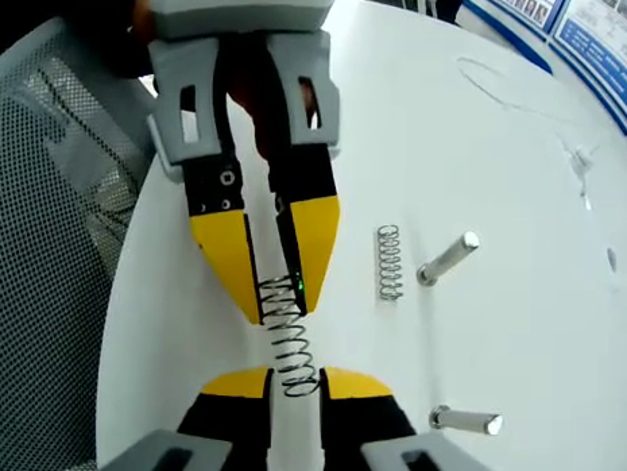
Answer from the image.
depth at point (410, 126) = 11 in
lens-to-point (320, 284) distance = 5 in
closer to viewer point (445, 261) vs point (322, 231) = point (322, 231)
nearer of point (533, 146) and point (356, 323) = point (356, 323)
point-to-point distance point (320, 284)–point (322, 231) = 1 in
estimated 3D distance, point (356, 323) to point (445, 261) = 3 in
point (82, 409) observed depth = 5 in
